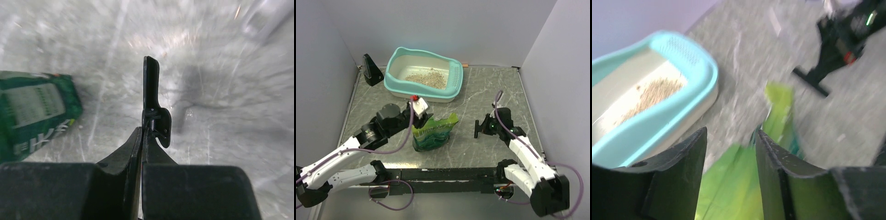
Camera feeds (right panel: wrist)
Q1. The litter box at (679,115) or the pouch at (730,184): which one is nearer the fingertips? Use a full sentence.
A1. The jaws are nearer to one of the litter box at (679,115) and the pouch at (730,184), namely the pouch.

